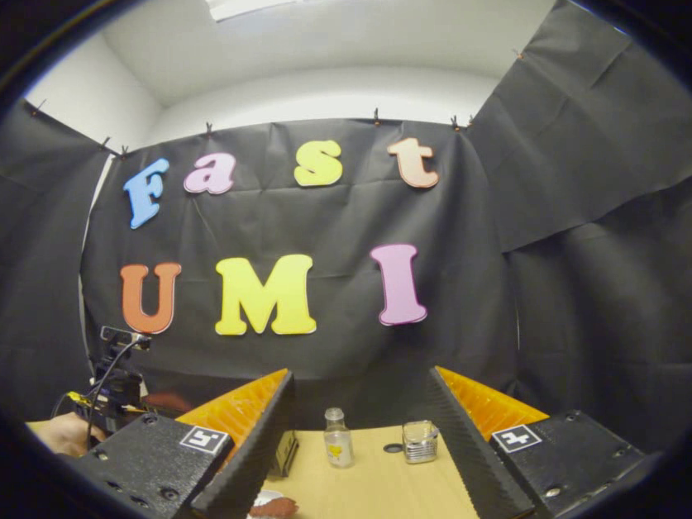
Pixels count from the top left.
A string stretched from pixel (151,177) to pixel (340,230) would measure 97 cm.
Between pixel (151,177) and pixel (418,115), the one that lies farther from the camera is pixel (418,115).
Seen from the camera, pixel (340,230) lies at a depth of 97 cm.
Judging by eye, pixel (441,135) is 113 cm from the camera.
The camera is separated from pixel (305,264) by 93 cm.
The distance from the camera to pixel (431,197) is 100 cm.
The z-distance from the camera to pixel (205,284) is 87 cm.
